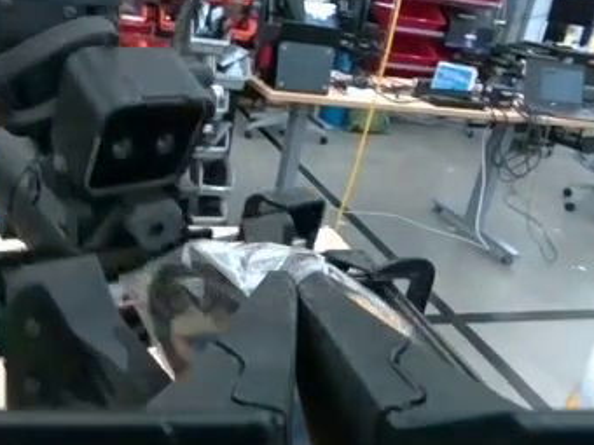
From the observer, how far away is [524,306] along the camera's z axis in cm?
273.6

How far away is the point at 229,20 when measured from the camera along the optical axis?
219.3cm

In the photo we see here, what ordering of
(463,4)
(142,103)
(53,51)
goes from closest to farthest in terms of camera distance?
1. (142,103)
2. (53,51)
3. (463,4)

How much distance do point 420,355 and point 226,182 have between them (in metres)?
2.45

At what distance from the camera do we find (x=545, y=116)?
2.94 metres

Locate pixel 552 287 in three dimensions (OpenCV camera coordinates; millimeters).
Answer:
(1262, 319, 2993)

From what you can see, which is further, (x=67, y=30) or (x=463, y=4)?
(x=463, y=4)

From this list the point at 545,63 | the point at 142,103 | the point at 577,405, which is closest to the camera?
the point at 142,103

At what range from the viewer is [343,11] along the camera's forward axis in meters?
5.13

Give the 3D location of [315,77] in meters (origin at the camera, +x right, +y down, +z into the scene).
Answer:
(0.068, -0.601, 2.342)

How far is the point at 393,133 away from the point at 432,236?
7.438 ft

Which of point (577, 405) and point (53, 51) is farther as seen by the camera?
point (577, 405)

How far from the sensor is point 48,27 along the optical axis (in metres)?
0.22

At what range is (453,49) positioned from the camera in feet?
18.58

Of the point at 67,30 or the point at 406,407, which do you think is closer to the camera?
the point at 406,407

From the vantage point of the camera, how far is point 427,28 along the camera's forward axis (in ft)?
18.39

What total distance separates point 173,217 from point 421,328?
0.49 metres

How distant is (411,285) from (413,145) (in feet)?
14.73

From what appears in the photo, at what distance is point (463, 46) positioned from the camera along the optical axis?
5681mm

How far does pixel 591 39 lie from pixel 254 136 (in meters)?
3.22

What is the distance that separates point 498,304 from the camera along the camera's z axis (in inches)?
106.48

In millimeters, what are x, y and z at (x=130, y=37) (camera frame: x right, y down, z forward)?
(-629, -696, 2036)

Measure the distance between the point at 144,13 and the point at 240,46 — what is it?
1.395 feet
